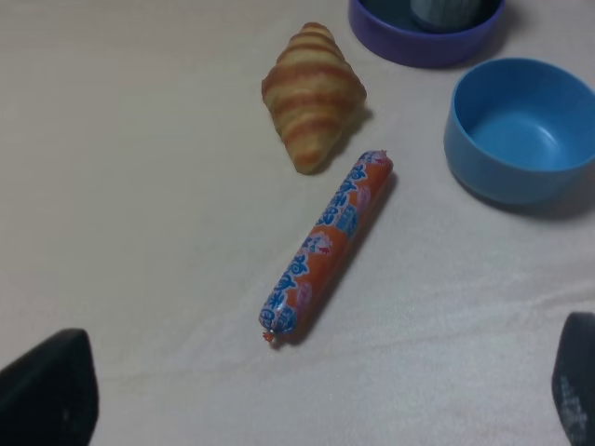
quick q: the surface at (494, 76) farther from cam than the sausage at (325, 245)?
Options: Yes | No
Yes

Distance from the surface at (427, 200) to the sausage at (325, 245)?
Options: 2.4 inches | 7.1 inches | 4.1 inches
4.1 inches

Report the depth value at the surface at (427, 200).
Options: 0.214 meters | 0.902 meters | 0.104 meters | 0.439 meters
0.439 meters

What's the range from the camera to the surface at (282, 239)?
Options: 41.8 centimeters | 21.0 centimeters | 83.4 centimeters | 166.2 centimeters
41.8 centimeters

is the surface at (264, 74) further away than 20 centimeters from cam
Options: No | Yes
Yes

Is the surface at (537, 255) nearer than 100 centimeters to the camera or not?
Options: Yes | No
Yes

